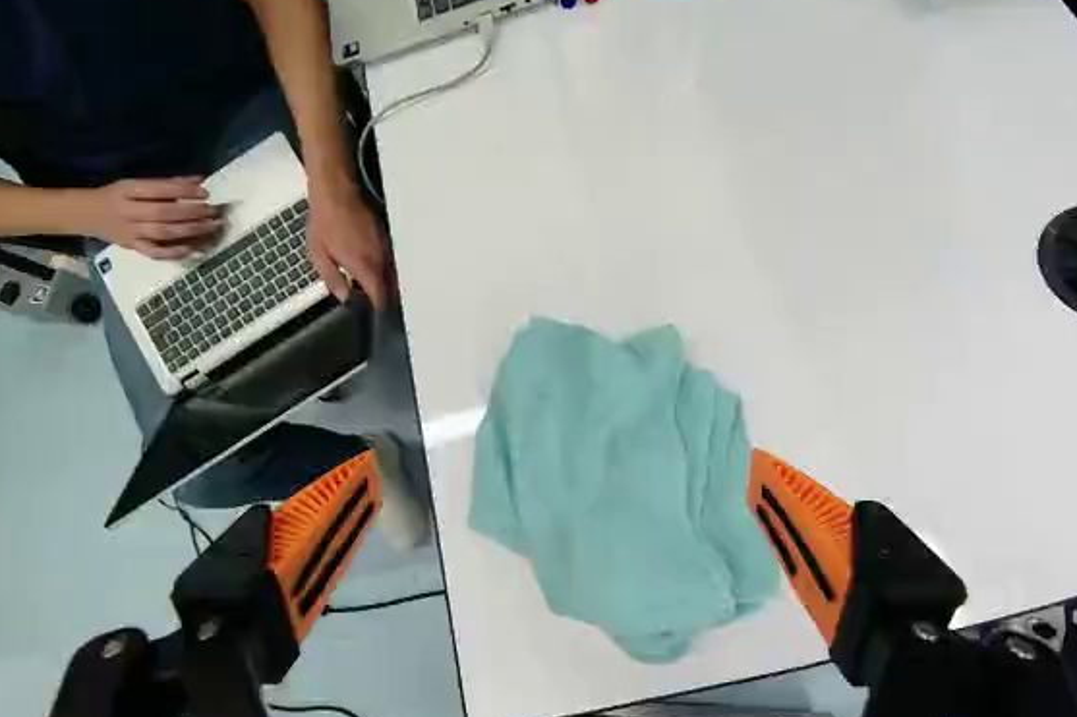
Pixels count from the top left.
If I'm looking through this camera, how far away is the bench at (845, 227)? 0.339 m
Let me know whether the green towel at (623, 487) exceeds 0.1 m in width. yes
